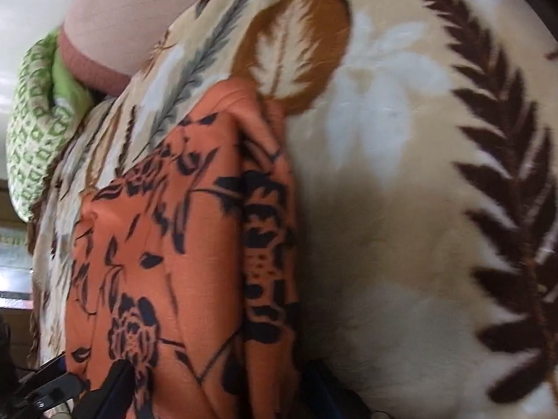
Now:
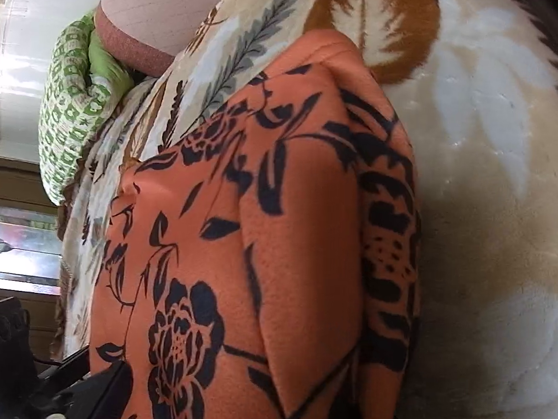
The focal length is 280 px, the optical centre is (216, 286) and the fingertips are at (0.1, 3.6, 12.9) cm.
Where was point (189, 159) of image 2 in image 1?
[131, 191]
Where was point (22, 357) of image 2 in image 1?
[4, 364]
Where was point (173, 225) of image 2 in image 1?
[121, 249]
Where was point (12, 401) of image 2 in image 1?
out of view
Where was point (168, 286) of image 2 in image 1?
[120, 298]
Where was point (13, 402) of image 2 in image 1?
out of view
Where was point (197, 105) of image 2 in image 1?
[147, 132]
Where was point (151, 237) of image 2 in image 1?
[106, 257]
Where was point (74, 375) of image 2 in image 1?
[48, 377]
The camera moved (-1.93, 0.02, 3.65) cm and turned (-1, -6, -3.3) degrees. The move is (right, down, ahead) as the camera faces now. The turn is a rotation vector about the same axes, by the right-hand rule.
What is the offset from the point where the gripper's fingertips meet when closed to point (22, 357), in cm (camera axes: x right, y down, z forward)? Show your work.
Same point in image 1: (4, 364)
Lens distortion: too large to triangulate
Estimated depth ≈ 20.1 cm
Right of the camera ≈ -17.3 cm
Down from the camera ≈ 6.3 cm
Offset = (right, down, depth) - fingertips = (-17.3, 6.3, 20.1) - (0.1, 3.6, 12.9) = (-17.4, 2.7, 7.2) cm
Between the fingers? no
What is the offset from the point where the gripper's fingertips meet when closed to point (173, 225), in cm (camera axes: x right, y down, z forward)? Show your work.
Same point in image 1: (121, 249)
Lens distortion: too large to triangulate
Estimated depth ≈ 13.1 cm
Right of the camera = (x - centre x) * depth / focal length = (173 - 216) * 13.1 / 280 = -2.0 cm
Down from the camera = (y - centre y) * depth / focal length = (225 - 286) * 13.1 / 280 = -2.9 cm
Offset = (right, down, depth) - fingertips = (-2.0, -2.9, 13.1) - (0.1, 3.6, 12.9) = (-2.1, -6.5, 0.2) cm
Between the fingers? no
